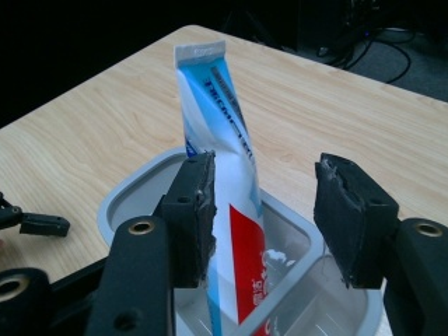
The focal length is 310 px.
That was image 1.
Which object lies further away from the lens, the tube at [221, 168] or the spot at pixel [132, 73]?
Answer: the spot at pixel [132, 73]
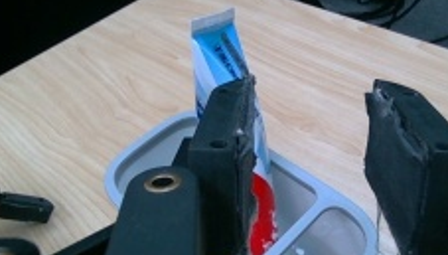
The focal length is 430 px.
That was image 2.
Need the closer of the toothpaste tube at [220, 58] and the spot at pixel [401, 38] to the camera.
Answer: the toothpaste tube at [220, 58]
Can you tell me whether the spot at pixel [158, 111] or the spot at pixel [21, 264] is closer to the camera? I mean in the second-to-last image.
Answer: the spot at pixel [21, 264]
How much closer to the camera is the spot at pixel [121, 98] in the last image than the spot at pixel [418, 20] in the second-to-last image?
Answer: 91.9cm
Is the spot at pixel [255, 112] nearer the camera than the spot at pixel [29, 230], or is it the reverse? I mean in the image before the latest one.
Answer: the spot at pixel [29, 230]
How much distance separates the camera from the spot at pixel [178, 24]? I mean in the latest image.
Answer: about 57.9cm
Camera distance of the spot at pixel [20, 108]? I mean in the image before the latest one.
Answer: about 78.9cm
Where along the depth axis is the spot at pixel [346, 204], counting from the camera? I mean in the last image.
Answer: about 20.2cm
